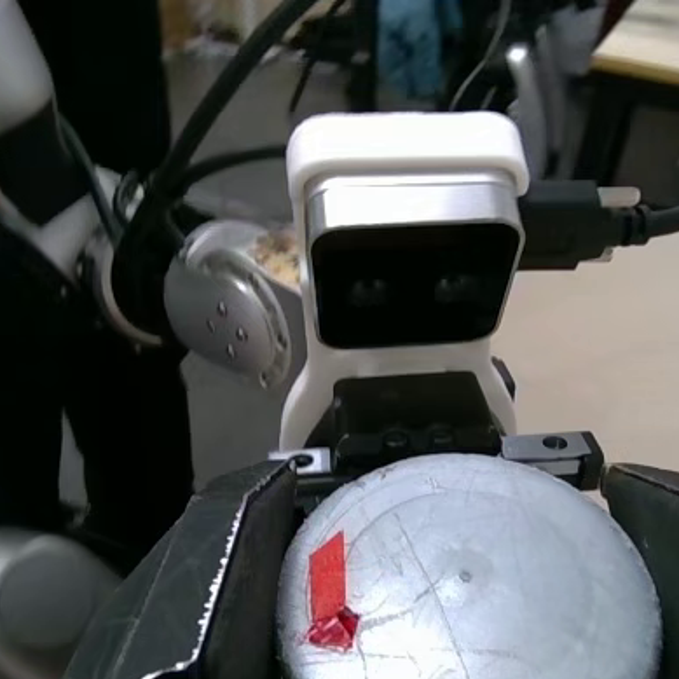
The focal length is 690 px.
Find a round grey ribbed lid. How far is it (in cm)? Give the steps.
Pixel: (501, 662)
Endpoints: (278, 625), (658, 631)
Size in the image = sqrt((658 - 278)^2 + (631 - 625)^2) = 380 px
Actual size: about 4.4 cm
Depth = focal length * actual size / size in the image = 690 * 4.4 / 380 = 8.0 cm
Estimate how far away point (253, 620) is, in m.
0.075
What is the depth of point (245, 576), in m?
0.072
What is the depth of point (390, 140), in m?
0.124
